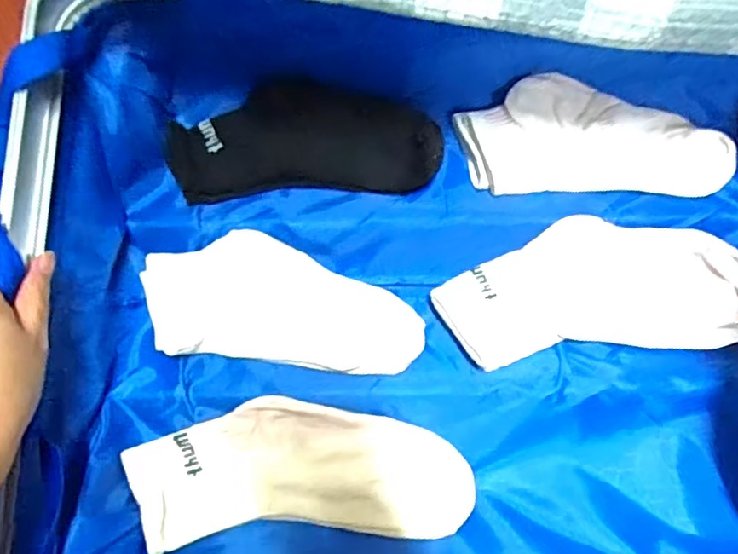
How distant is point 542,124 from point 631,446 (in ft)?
0.893

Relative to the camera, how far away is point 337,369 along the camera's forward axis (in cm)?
45.3

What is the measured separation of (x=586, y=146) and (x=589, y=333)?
0.533 ft

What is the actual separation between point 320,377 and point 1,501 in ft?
0.708

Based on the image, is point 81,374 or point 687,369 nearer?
point 81,374

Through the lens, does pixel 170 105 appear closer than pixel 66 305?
No

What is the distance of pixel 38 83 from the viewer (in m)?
0.380

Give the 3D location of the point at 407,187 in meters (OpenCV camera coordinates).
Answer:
(0.033, -0.078, 0.510)

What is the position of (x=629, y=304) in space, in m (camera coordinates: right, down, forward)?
(0.212, 0.023, 0.482)

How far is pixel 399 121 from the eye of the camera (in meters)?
0.504

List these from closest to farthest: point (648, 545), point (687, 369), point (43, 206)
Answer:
point (43, 206), point (648, 545), point (687, 369)

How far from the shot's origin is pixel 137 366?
45.6 cm

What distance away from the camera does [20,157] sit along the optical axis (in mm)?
361

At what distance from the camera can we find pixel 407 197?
503 mm

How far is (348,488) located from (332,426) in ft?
0.156

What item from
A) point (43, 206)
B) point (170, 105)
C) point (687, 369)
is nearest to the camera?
point (43, 206)

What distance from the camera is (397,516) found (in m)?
0.433

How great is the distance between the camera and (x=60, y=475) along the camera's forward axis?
14.97 inches

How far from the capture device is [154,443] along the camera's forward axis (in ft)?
1.445

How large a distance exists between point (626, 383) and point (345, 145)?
30.1 cm

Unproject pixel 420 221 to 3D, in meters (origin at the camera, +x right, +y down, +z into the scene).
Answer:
(0.042, -0.046, 0.482)

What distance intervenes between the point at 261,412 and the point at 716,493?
0.345 metres

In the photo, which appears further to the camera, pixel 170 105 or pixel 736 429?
pixel 170 105
